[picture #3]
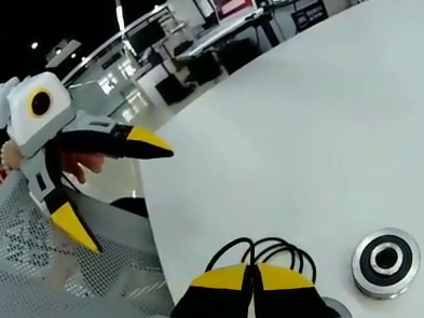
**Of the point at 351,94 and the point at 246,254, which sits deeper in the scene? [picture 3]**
The point at 351,94.

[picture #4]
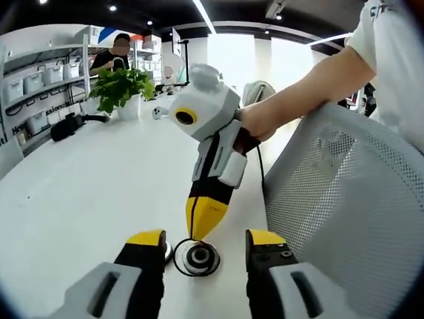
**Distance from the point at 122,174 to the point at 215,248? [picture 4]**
26.0cm.

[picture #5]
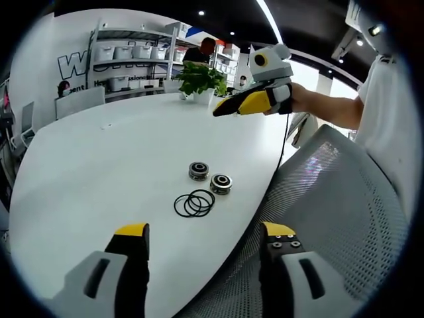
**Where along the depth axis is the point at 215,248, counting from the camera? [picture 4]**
17.9cm.

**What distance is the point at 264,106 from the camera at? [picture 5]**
17.5cm.

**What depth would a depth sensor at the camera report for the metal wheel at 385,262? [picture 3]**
8.7cm.

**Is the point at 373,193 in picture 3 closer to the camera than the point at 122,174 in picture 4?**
Yep.

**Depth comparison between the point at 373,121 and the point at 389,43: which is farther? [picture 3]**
The point at 389,43.

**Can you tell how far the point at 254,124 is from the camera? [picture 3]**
31.1cm.

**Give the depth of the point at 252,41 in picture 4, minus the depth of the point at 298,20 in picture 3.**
260.2cm.

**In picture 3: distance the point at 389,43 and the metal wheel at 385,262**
39.5cm.

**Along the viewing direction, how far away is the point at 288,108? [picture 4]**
20.9cm.

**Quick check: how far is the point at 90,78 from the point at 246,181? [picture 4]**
284.7cm.

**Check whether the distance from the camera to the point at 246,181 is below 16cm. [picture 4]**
Nope.

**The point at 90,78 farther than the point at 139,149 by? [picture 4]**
129.7cm.

